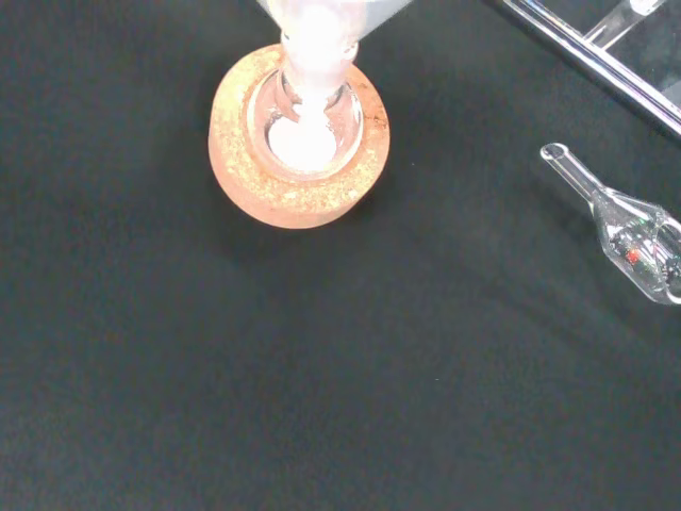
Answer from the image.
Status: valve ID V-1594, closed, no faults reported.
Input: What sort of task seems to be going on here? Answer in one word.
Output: Labwork
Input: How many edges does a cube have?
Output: A cube has 12 edges.
Input: Give me the range from the camera to point x=625, y=438. (in inches) Round it. Number only.
Output: 13
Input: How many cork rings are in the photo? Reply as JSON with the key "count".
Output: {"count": 1}
Input: Tell me the distance from the viewpoint to the spot near x=305, y=125. (in inches) Round it. Number only.
Output: 11
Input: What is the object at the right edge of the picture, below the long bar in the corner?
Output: A clear glass piece with a narrow neck
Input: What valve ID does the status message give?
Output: The valve ID is V-1594.
